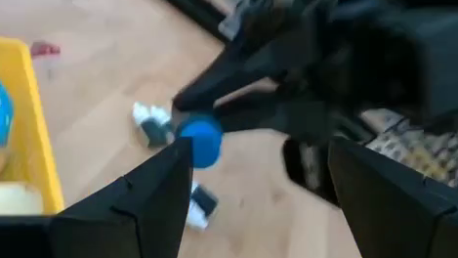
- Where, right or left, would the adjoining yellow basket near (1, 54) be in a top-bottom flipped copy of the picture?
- Left
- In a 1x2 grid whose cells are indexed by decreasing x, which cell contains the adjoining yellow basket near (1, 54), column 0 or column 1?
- Column 1
